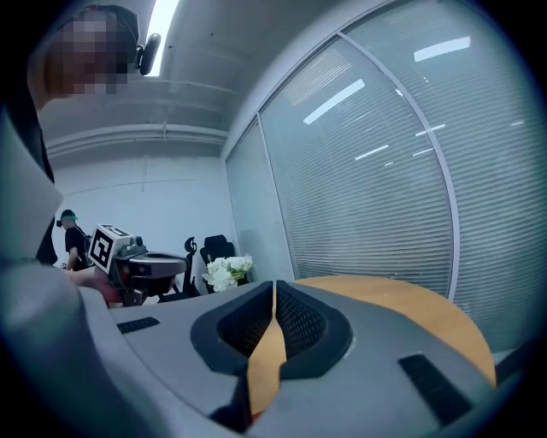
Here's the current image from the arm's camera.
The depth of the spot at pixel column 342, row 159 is 671 mm.
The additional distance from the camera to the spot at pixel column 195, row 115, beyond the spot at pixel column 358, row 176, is 1164 mm.
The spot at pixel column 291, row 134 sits 937 mm from the camera.
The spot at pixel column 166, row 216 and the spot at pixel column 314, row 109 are 2207 mm apart.
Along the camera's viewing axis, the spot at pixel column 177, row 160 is 1782 mm out.
